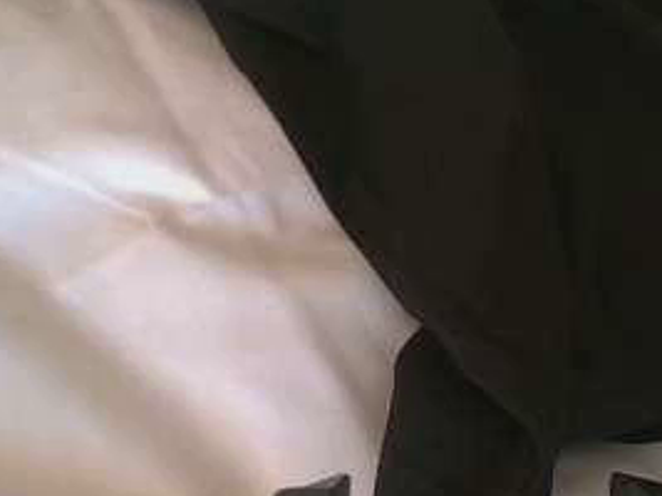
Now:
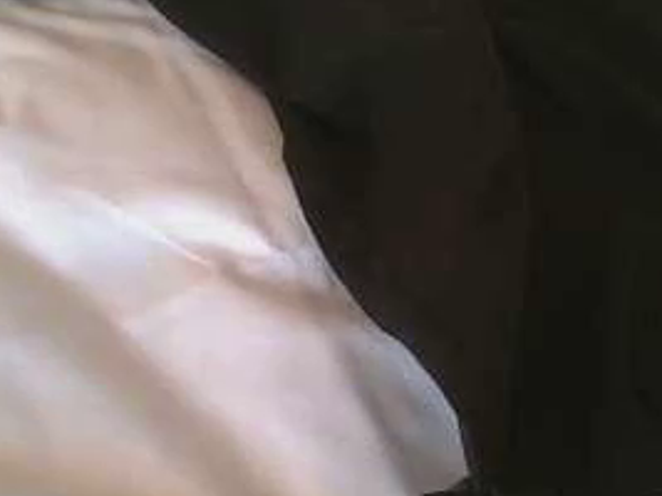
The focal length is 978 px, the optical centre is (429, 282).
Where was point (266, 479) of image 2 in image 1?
[223, 451]
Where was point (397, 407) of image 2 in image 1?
[362, 359]
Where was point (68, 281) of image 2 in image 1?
out of view
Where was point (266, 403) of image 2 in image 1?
[218, 365]
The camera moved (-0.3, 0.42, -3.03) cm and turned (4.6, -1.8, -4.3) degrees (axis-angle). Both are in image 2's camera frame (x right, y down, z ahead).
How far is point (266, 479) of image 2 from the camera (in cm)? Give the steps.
Match in image 1: (223, 451)
Lens distortion: small
With the camera's turn undone = (223, 451) rotated by (-4.6, 1.8, 4.3) degrees = (237, 517)
Parallax in y = 517 − 479 = 38 px
Pixels from centre = 517 − 282 = 235 px
Depth = (focal length × move down − pixels from centre × move ahead) ÷ parallax = (978 × 0.42 − 235 × (-3.03)) ÷ 38 = (410.76 − (-712.05)) ÷ 38 = 1122.81 ÷ 38 = 29.5 cm
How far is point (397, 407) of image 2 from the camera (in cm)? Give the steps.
Match in image 1: (362, 359)
Lens distortion: small
With the camera's turn undone = (362, 359) rotated by (-4.6, 1.8, 4.3) degrees = (384, 434)
Parallax in y = 434 − 407 = 27 px
Pixels from centre = 434 − 282 = 152 px
Depth = (focal length × move down − pixels from centre × move ahead) ÷ parallax = (978 × 0.42 − 152 × (-3.03)) ÷ 27 = (410.76 − (-460.56)) ÷ 27 = 871.32 ÷ 27 = 32.3 cm
